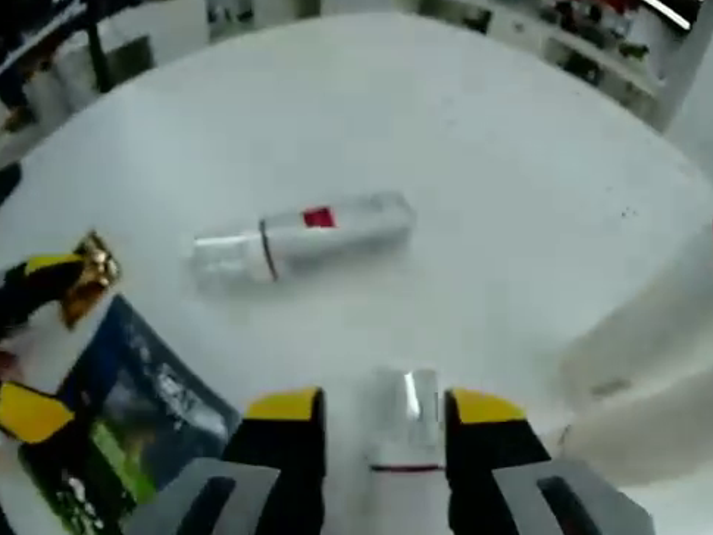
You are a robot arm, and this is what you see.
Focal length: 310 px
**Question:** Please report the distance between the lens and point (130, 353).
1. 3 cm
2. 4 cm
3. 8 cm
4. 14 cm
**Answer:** 4

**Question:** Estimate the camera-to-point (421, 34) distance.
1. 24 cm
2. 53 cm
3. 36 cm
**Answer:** 2

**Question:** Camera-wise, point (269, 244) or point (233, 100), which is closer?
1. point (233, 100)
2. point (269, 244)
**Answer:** 2

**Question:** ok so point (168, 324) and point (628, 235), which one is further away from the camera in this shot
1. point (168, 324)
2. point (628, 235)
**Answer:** 2

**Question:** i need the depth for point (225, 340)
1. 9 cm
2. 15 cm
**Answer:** 2

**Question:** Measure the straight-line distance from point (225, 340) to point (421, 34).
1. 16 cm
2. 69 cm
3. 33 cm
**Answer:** 2

